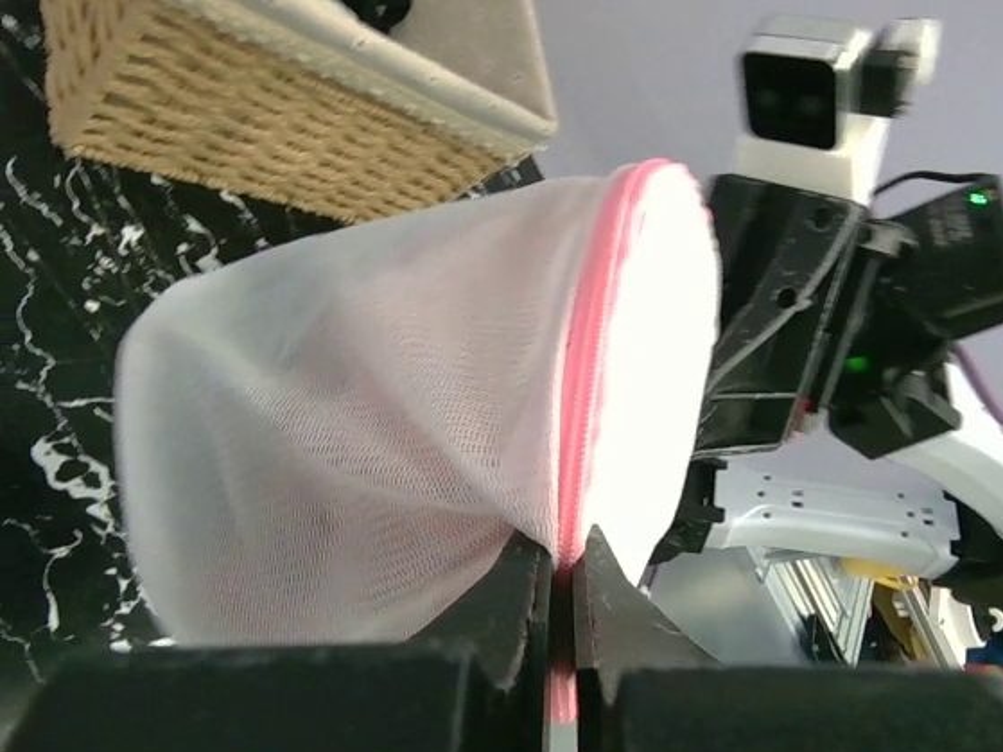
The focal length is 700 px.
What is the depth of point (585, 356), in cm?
12.3
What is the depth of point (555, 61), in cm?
75.7
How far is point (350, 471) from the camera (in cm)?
13.5
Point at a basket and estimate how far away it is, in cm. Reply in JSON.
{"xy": [273, 99], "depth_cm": 40.1}
